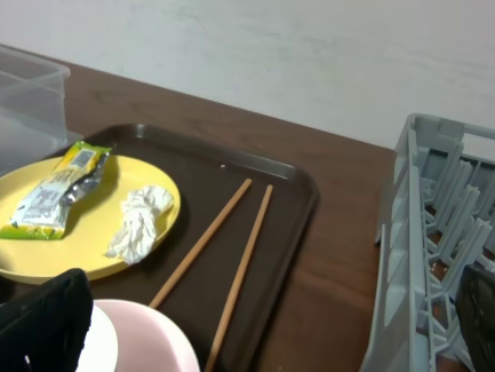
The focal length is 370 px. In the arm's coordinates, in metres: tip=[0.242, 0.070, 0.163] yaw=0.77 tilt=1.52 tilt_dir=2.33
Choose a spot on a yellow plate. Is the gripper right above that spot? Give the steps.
Yellow plate: at (30, 261)
Going straight down, the gripper lands: below the image
Offset right in the image ≈ -0.180 m
Offset up in the image ≈ 0.162 m
Image right, in the arm's axes = (cos(yaw), sin(yaw)) = (cos(0.77), sin(0.77)) = (0.718, 0.696)
Image up, in the arm's axes = (-sin(yaw), cos(yaw)) = (-0.696, 0.718)
Move = offset right · image right + offset up · image up = -0.180 · (0.718, 0.696) + 0.162 · (-0.696, 0.718) = (-0.242, -0.009) m
New position = tip + move = (0.242, 0.070) + (-0.242, -0.009) = (0.000, 0.061) m
Length of the move = √((-0.242)² + (-0.009)²) = 0.242 m
Lined up (within 0.02 m)? 0.242 ≥ 0.02, so no
